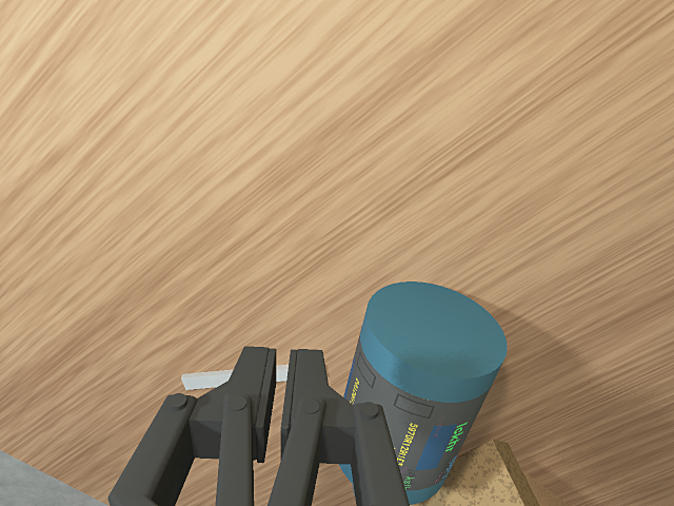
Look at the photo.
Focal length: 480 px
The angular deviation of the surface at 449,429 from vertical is 73°.
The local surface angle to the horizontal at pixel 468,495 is 69°.
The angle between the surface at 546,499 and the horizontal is 90°.
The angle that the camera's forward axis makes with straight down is 32°.
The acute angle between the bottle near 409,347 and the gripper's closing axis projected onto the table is 84°.
